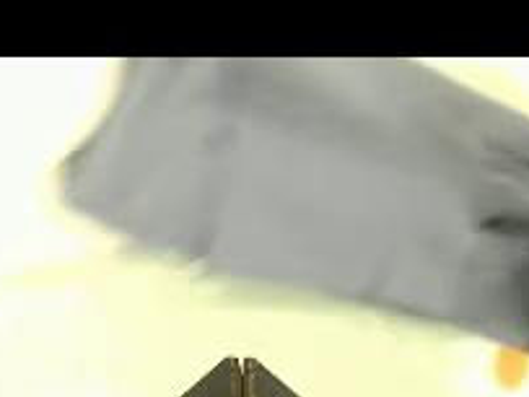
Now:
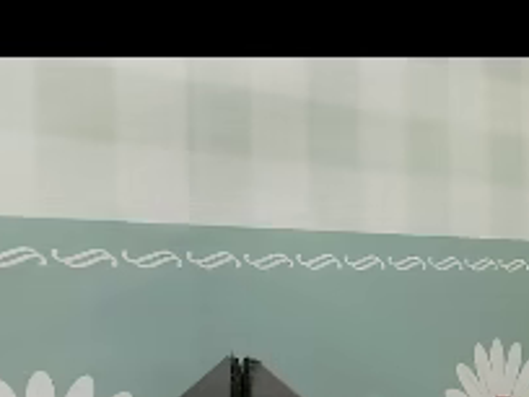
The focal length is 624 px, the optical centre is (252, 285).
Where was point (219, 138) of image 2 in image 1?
[177, 151]
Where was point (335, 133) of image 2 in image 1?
[302, 114]
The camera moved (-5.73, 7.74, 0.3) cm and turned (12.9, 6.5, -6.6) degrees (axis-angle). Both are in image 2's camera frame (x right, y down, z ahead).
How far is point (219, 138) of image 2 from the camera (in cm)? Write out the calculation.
Same point in image 1: (177, 151)
Lens distortion: small
Without the rotation = (177, 151) rotated by (-12.9, -6.5, 6.6) degrees = (114, 280)
Disparity in y = 280 - 138 = 142 px
Pixels from centre = 280 - 285 = -5 px
Depth = (focal length * move down - pixels from centre * move ahead) / disparity = (624 * 7.74 - (-5) * 0.3) / 142 = (4829.76 - (-1.5)) / 142 = 4831.26 / 142 = 34.0 cm
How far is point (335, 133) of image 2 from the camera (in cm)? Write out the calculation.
Same point in image 1: (302, 114)
Lens distortion: small
Without the rotation = (302, 114) rotated by (-12.9, -6.5, 6.6) degrees = (241, 261)
Disparity in y = 261 - 133 = 128 px
Pixels from centre = 261 - 285 = -24 px
Depth = (focal length * move down - pixels from centre * move ahead) / disparity = (624 * 7.74 - (-24) * 0.3) / 128 = (4829.76 - (-7.2)) / 128 = 4836.96 / 128 = 37.8 cm
